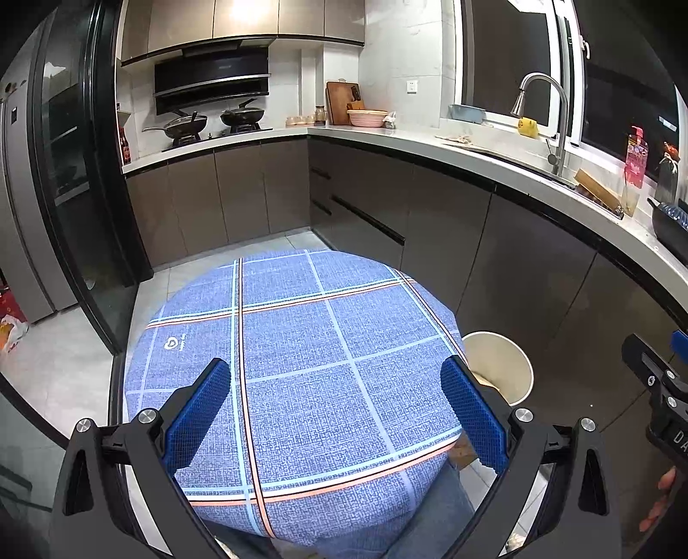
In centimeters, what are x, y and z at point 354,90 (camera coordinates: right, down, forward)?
(13.3, -156.8, 166.0)

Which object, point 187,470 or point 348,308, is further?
point 348,308

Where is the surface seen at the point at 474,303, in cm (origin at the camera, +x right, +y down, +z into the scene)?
(45.0, 5.0, 78.9)

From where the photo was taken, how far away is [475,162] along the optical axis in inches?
23.94

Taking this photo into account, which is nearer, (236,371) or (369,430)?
(369,430)

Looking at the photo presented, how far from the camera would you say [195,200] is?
4.881ft

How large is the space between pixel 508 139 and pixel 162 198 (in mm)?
1990

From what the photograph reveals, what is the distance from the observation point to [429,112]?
1262mm

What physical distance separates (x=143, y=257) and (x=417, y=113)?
203.7cm

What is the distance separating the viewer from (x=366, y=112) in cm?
147.2

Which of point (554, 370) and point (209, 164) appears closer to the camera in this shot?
point (554, 370)

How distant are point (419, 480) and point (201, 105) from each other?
7.707ft

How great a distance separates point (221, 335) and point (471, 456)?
0.67 meters

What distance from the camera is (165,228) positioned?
1.49 m

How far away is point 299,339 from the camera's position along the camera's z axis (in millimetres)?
403

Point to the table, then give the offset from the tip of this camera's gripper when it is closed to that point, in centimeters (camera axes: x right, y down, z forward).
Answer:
(301, 344), offset (-5.4, 5.0, 26.3)

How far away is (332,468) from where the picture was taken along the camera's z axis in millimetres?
241

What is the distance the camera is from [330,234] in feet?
5.62
